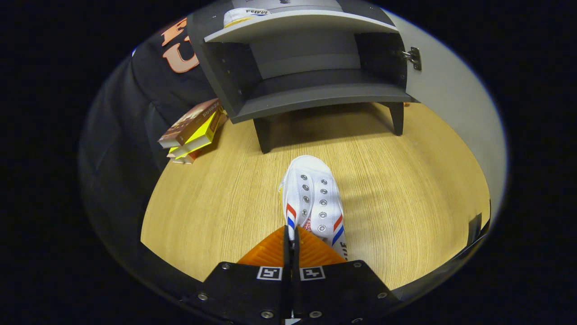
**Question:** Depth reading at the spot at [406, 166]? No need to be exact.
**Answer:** 0.22 m.

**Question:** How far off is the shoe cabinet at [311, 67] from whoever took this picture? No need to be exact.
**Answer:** 0.33 m.

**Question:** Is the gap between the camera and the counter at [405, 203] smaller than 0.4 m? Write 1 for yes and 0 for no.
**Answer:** 1

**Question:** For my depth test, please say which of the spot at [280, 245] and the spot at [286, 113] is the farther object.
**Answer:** The spot at [286, 113].

